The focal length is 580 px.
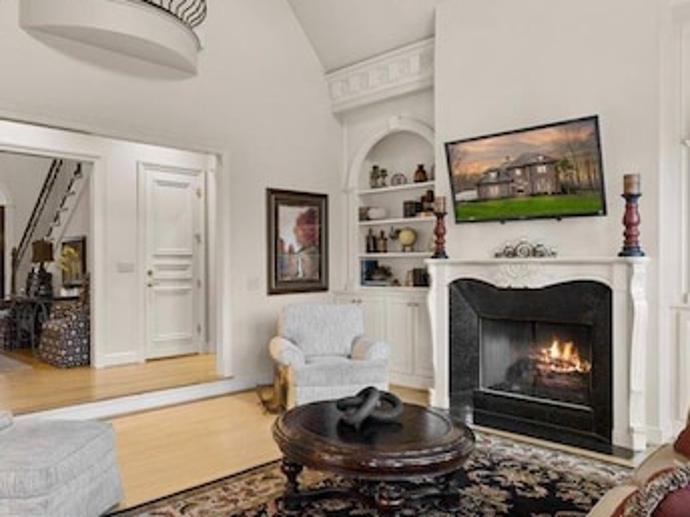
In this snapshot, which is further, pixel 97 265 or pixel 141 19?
pixel 97 265

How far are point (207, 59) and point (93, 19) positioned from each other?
4.88 feet

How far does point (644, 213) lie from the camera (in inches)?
179

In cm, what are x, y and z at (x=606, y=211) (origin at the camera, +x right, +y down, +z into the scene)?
(197, -36, 473)

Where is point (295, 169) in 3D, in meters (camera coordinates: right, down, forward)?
(-0.58, -0.99, 6.42)

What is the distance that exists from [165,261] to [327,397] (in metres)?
3.77

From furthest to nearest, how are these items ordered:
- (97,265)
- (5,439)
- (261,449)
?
(97,265)
(261,449)
(5,439)

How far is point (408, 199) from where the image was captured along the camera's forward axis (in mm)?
6750

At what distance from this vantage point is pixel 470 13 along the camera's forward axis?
541 centimetres

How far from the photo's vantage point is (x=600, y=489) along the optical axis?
3485 millimetres

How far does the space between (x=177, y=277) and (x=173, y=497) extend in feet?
15.6

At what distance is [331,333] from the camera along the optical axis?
5286 mm

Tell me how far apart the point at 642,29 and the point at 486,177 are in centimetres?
152

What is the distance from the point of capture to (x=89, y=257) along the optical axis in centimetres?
680

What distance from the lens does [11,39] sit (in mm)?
4125

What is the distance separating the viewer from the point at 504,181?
5.19m

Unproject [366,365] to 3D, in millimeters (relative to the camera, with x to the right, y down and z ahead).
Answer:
(145, 870, 4687)

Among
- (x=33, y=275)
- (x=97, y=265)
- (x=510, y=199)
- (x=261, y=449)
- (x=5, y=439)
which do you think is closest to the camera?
(x=5, y=439)

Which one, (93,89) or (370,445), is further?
(93,89)

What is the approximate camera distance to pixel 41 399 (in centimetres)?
479

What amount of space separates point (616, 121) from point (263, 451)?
11.7 feet

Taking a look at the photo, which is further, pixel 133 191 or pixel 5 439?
pixel 133 191

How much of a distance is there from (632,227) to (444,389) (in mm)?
2084
